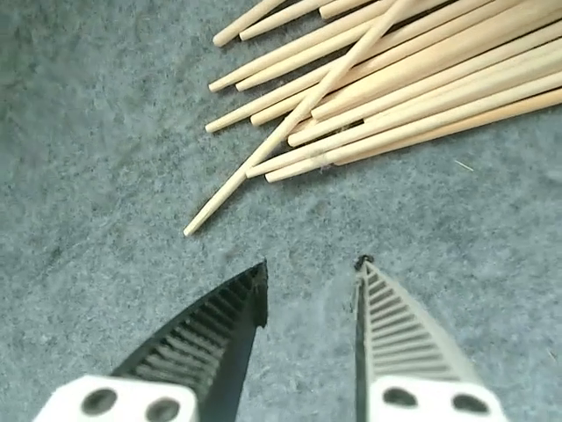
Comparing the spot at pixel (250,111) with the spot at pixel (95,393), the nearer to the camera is the spot at pixel (95,393).
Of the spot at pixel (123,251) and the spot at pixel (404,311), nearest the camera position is the spot at pixel (404,311).
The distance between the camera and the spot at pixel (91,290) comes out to 23.9 cm.
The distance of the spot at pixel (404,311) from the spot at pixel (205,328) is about 4.9 cm.
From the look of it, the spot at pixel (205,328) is 9.8 cm from the camera.
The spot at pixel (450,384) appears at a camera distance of 7.5 cm.
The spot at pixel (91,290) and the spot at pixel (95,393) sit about 18.3 cm from each other.
